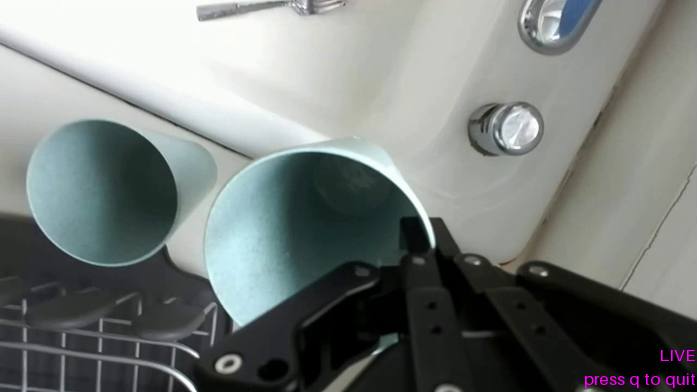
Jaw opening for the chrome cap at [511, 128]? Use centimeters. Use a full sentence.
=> To grasp the chrome cap at [511, 128], the gripper must open about 3.9 centimeters.
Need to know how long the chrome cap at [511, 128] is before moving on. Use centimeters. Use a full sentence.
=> Measured end to end, the chrome cap at [511, 128] is approximately 6.3 centimeters.
